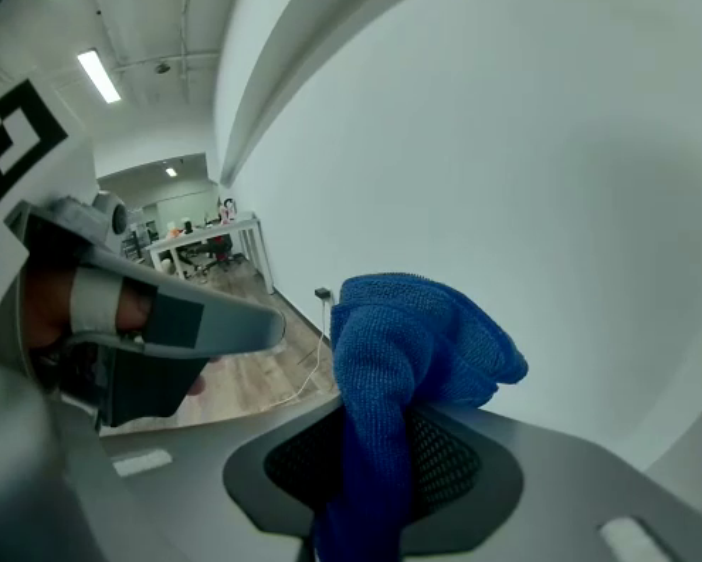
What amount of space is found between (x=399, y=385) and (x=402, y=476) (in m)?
0.044

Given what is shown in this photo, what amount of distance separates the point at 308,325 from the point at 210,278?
2.418m

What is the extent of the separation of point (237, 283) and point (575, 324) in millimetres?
3021

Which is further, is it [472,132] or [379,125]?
[379,125]

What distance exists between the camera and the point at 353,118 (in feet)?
1.775

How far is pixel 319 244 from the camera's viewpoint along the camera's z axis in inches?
37.75

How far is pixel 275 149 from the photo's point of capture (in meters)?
1.132

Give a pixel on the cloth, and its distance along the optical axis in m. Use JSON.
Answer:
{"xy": [404, 362], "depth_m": 0.090}

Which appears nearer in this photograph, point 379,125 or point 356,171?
point 379,125

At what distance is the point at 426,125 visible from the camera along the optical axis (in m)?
0.371

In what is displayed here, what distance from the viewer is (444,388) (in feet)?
0.317

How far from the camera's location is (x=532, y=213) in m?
0.262

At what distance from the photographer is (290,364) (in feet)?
3.780

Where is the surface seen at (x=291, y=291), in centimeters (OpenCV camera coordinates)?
(-44.8, 7.7, 160.7)

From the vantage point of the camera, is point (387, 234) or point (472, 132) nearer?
point (472, 132)

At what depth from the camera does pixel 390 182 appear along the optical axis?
1.659 feet

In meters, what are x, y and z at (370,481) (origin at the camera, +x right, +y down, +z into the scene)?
(0.006, 0.089, 0.073)

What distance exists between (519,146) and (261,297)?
2245 mm
